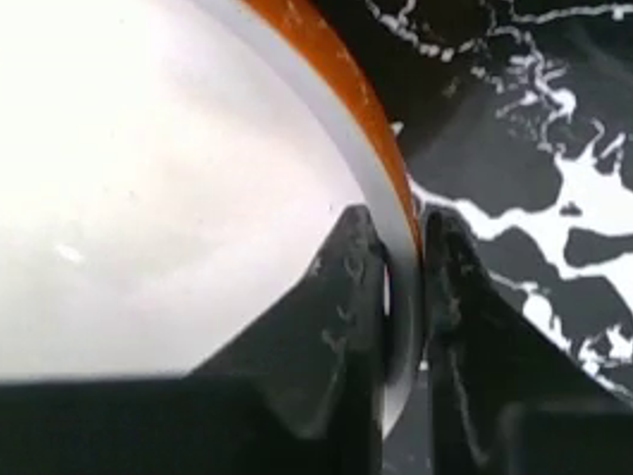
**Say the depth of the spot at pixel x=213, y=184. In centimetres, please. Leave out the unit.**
16

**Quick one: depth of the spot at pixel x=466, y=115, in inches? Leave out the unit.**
7

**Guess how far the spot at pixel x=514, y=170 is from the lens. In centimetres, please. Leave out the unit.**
18

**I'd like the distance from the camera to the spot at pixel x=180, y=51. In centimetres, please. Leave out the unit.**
14

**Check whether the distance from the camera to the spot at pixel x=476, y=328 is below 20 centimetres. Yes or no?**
Yes.

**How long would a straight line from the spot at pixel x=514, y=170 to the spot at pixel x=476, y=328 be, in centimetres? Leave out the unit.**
9

